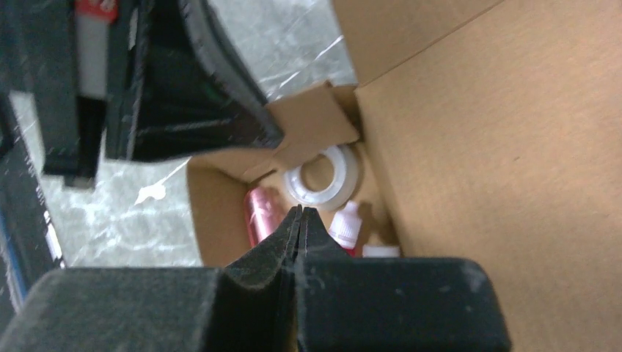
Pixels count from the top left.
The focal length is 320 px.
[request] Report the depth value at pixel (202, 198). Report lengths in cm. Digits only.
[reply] 19
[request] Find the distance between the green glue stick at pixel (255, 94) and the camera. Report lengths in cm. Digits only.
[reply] Not in frame.
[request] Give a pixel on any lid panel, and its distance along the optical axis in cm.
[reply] (507, 147), 11 cm
